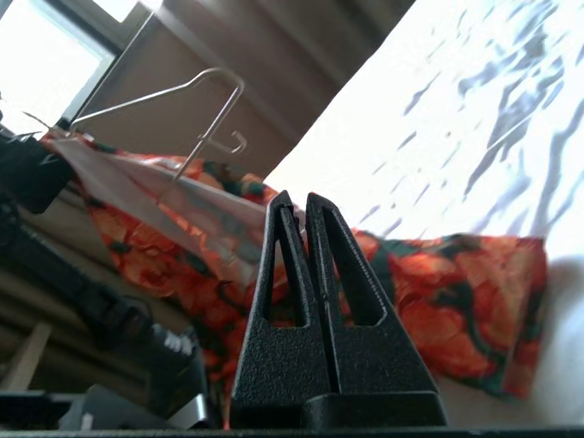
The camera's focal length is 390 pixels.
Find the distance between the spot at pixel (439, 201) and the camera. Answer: Around 52.1cm.
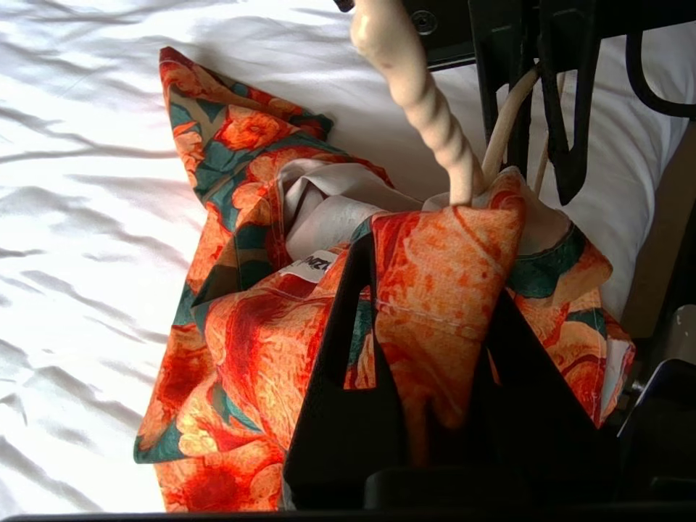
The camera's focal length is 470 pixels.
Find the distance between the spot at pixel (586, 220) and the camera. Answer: Around 40.3cm.
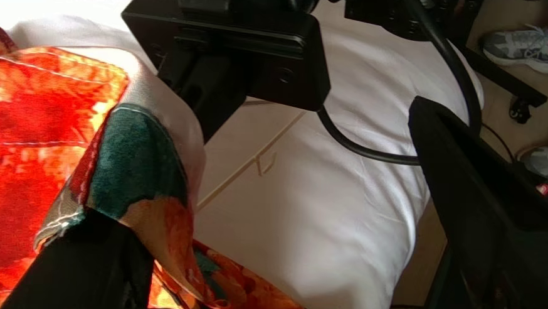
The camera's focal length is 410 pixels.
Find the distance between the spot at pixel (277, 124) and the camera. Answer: Around 42.6cm.
